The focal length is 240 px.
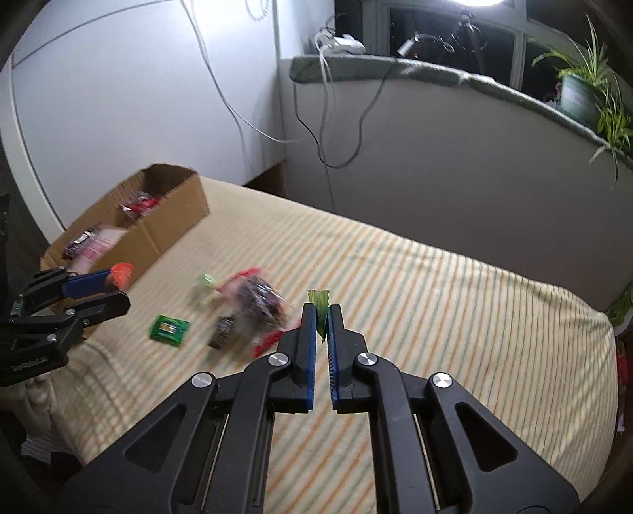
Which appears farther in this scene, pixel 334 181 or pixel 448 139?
pixel 334 181

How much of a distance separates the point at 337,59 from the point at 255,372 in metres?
0.607

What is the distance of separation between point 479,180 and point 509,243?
0.605 feet

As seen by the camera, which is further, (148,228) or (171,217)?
(171,217)

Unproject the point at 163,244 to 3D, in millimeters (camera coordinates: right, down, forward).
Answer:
(-191, -7, 261)

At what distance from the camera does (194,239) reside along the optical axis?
0.933ft

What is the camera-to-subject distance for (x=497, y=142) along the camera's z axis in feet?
1.191

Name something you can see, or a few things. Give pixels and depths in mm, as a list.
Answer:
- green candy wrapper (320,303): 121 mm
- box (174,224): 268 mm

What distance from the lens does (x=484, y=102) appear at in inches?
13.01

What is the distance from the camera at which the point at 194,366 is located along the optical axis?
0.172m

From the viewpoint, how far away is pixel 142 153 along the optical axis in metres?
0.354

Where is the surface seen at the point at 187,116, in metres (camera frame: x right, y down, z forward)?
(-0.273, -0.280, 0.402)

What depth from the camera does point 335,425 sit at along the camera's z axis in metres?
0.140

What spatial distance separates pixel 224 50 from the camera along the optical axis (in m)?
0.380

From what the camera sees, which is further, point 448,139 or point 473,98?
point 448,139

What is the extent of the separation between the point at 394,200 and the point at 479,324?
47.2cm

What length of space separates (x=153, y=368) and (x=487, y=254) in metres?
0.699

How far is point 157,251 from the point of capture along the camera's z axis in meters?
0.254
